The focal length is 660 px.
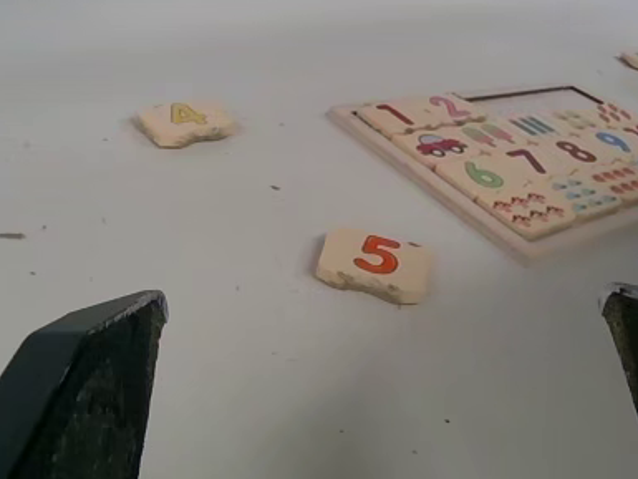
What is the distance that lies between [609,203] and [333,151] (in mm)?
122

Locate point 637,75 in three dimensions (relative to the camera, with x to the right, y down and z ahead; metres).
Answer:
(0.233, -0.120, 0.472)

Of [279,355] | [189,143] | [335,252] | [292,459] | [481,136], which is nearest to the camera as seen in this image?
[292,459]

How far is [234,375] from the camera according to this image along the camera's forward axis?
0.166 meters

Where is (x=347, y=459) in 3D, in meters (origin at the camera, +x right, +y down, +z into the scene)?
(0.007, 0.052, 0.152)

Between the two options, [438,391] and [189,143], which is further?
[189,143]

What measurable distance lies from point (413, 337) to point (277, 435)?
56 millimetres

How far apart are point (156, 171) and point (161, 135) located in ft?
0.073

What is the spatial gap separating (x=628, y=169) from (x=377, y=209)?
147 millimetres

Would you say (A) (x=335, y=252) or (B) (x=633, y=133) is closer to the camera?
(A) (x=335, y=252)

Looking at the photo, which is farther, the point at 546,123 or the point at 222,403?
the point at 546,123

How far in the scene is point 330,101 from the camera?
0.321 meters

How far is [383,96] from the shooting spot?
0.341 meters

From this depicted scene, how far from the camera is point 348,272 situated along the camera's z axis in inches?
7.94

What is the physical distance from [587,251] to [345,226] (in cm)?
9.7

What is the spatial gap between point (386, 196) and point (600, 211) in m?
0.094

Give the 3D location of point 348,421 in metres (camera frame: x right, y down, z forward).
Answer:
(0.007, 0.045, 0.161)

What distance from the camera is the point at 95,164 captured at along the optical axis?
9.23 inches

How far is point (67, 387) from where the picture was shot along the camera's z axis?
6.7 centimetres

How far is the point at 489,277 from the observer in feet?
0.741

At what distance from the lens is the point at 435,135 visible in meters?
0.300

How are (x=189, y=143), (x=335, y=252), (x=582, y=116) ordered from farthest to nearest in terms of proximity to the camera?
(x=582, y=116)
(x=189, y=143)
(x=335, y=252)

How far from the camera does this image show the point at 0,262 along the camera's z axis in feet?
0.603
